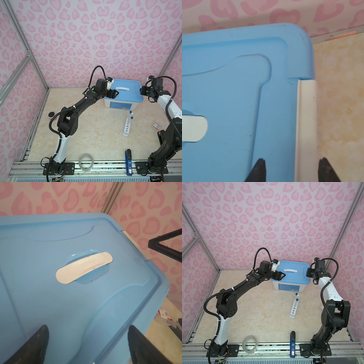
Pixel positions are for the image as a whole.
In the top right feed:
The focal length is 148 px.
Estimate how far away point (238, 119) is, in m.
0.146
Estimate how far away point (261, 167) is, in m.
0.086
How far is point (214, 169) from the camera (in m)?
0.133
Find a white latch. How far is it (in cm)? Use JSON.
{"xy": [305, 132], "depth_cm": 12.6}
